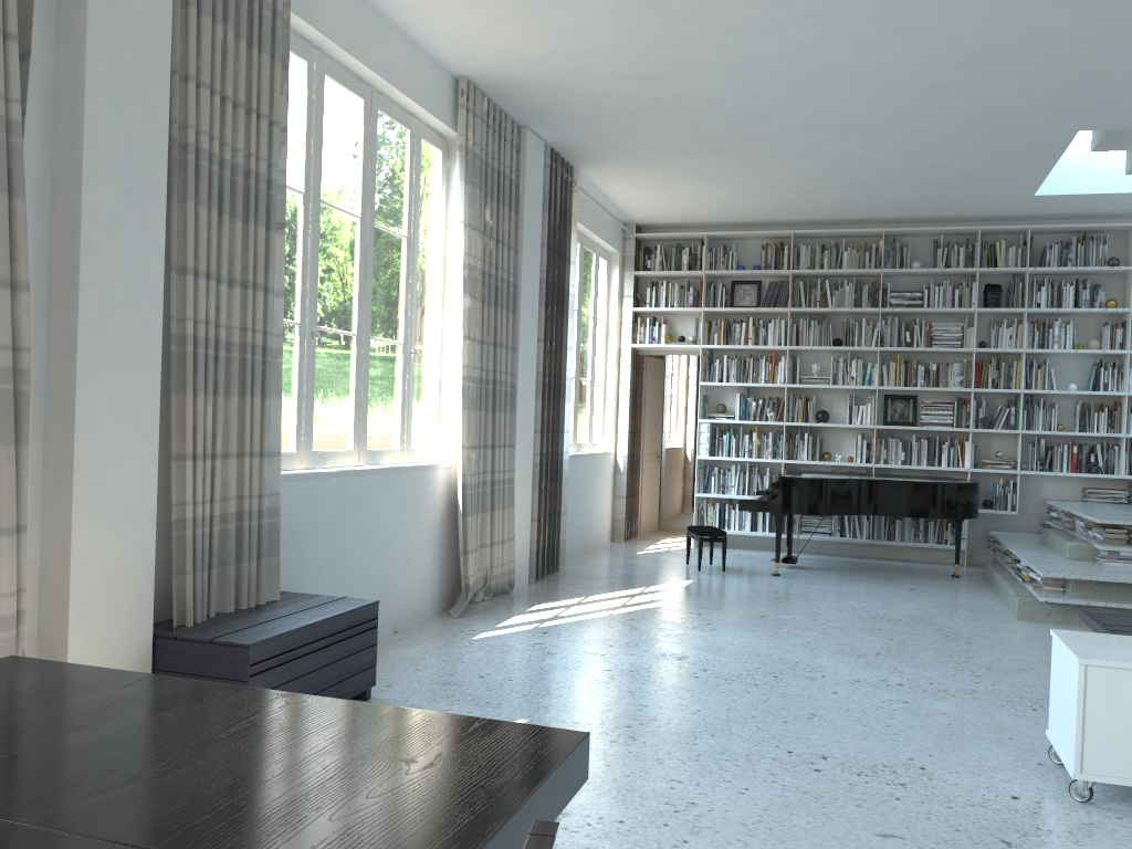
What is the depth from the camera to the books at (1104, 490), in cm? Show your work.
Opposite edges: (1082, 490), (1126, 491)
True size across the line of sight ~ 39.5 cm
Apparent size = sqrt((1126 - 1082)**2 + (491 - 490)**2) = 44 px
Focal length ~ 980 px
Depth = focal length * true size / apparent size = 980 * 39.5 / 44 = 879.8 cm
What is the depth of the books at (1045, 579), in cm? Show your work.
Opposite edges: (1029, 575), (1064, 584)
True size across the line of sight ~ 24.0 cm
Apparent size = sqrt((1064 - 1029)**2 + (584 - 575)**2) = 36 px
Depth = focal length * true size / apparent size = 980 * 24.0 / 36 = 653.3 cm
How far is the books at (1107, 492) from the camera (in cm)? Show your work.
Opposite edges: (1082, 491), (1128, 492)
True size across the line of sight ~ 41.4 cm
Apparent size = sqrt((1128 - 1082)**2 + (492 - 491)**2) = 46 px
Depth = focal length * true size / apparent size = 980 * 41.4 / 46 = 882.0 cm
